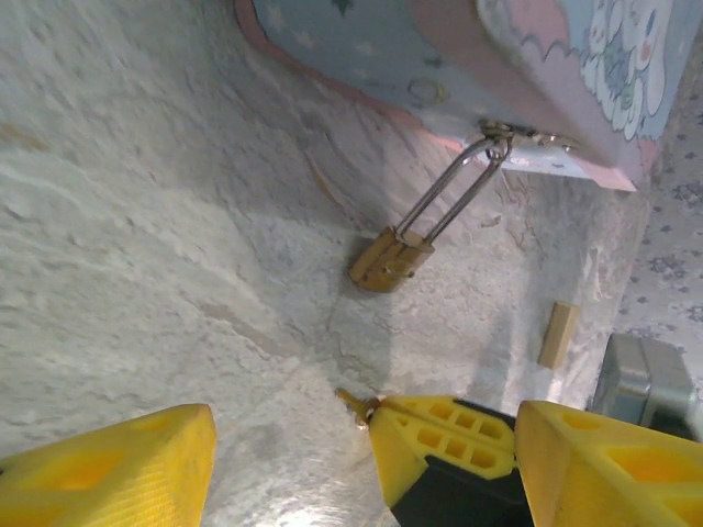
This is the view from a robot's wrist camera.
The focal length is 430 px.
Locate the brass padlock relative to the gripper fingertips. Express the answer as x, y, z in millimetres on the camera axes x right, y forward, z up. (14, 73, 36)
